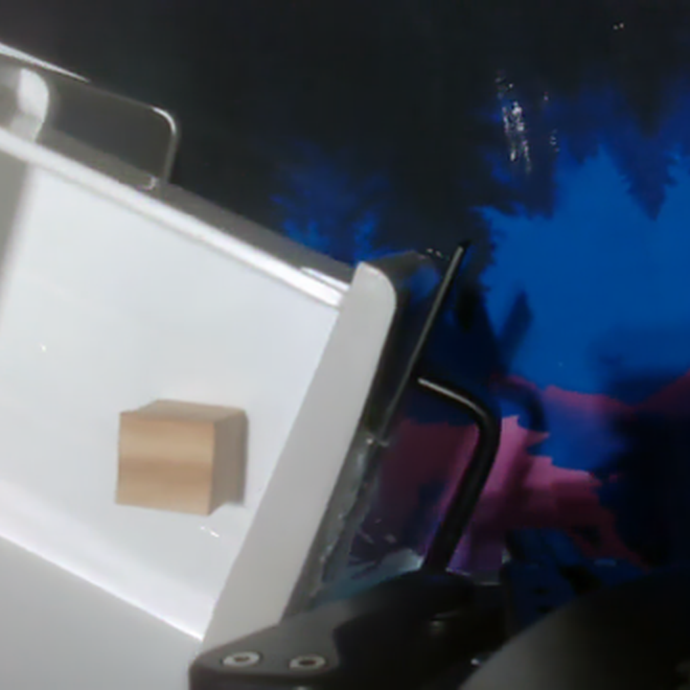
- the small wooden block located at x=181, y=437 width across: 40 millimeters
